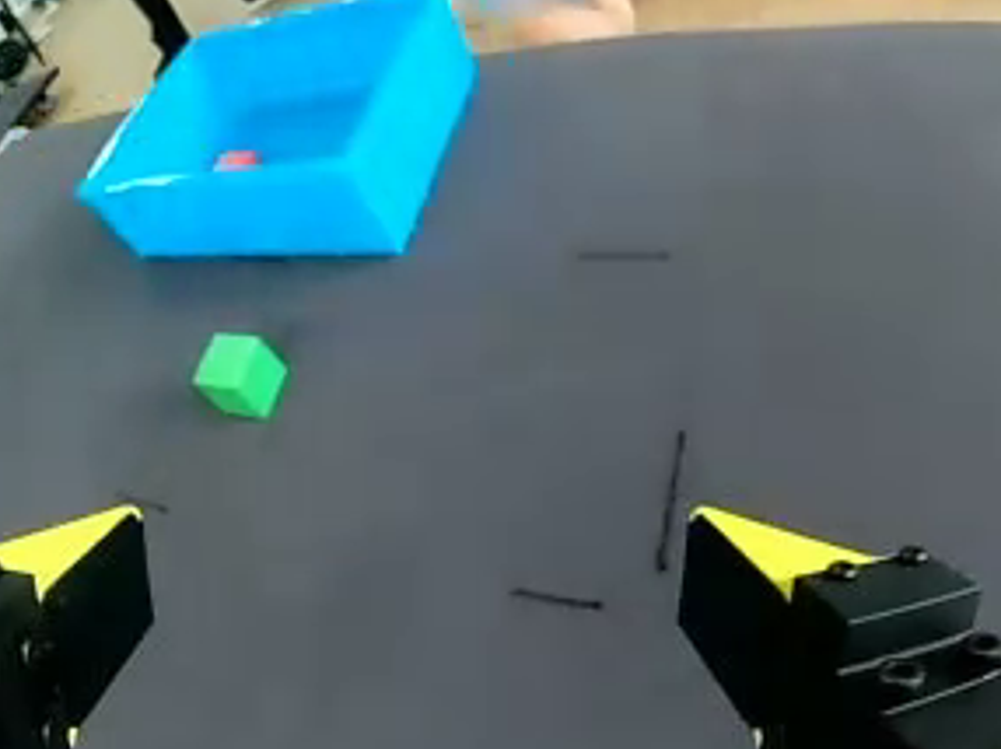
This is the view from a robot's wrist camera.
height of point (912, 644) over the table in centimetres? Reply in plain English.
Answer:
Measured up from the table, point (912, 644) is at 17.8 cm.
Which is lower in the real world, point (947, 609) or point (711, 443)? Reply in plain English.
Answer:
Of point (947, 609) and point (711, 443), point (711, 443) is lower.
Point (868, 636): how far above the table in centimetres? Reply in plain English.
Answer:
Relative to the table, the height of point (868, 636) is 18.3 cm.
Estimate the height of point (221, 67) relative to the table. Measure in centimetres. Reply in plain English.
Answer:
Point (221, 67) is 4.8 cm above the table.
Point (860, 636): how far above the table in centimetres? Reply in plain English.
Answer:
Measured up from the table, point (860, 636) is at 18.3 cm.
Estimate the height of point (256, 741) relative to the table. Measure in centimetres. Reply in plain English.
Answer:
Relative to the table, the height of point (256, 741) is 0.0 cm.
